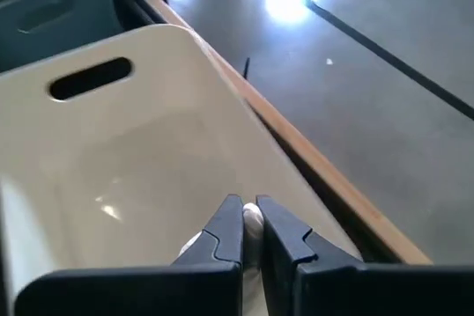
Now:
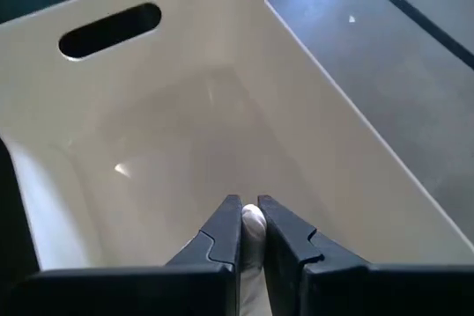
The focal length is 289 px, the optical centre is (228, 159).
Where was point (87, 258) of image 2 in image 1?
hidden
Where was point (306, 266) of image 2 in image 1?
on the gripper
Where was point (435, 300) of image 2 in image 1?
on the gripper
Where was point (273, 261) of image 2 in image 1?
on the gripper
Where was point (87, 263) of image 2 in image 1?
hidden
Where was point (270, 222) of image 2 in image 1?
on the gripper
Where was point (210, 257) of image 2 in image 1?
on the gripper
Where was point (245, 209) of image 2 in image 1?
on the gripper
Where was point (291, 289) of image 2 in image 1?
on the gripper
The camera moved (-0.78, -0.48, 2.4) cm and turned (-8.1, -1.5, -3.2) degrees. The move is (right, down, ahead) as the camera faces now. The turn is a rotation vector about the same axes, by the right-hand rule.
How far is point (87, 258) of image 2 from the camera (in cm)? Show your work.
In image 1: hidden, so can't triangulate
Depth by eye ≈ 15.5 cm
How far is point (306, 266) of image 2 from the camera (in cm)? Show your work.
In image 1: it moves with the camera, so can't triangulate
Depth by eye ≈ 6.0 cm
